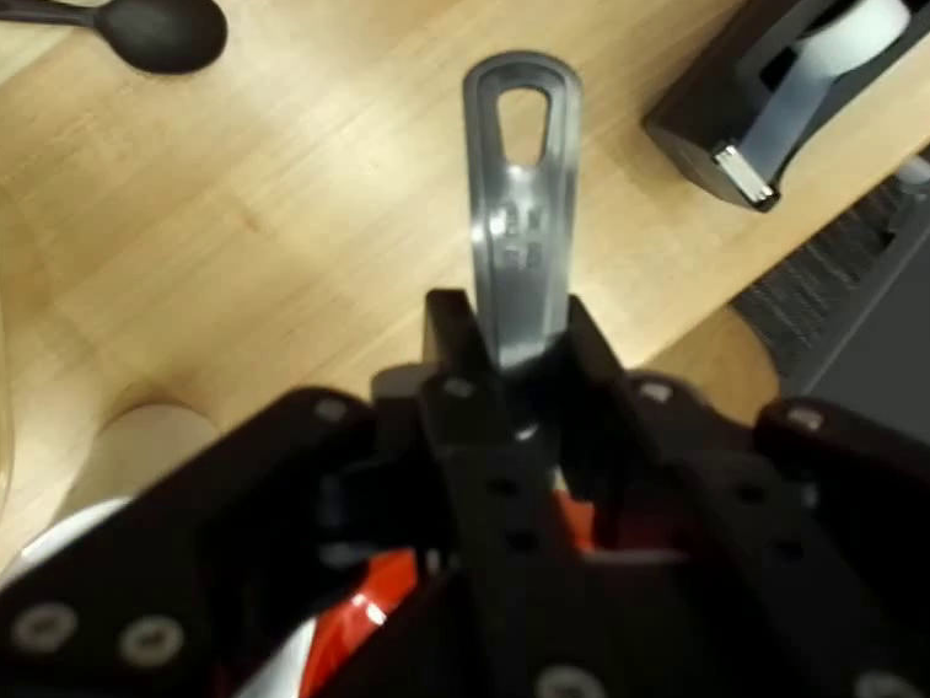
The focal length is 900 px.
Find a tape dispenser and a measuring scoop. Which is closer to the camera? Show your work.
Tape dispenser: at (834, 23), depth ≈ 34.3 cm
Measuring scoop: at (525, 202), depth ≈ 14.7 cm
Depths: 14.7 < 34.3
Closer: measuring scoop
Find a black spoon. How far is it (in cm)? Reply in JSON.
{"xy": [165, 28], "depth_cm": 33.2}
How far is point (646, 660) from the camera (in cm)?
8.2
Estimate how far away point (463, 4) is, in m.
0.37
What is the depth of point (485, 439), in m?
0.12
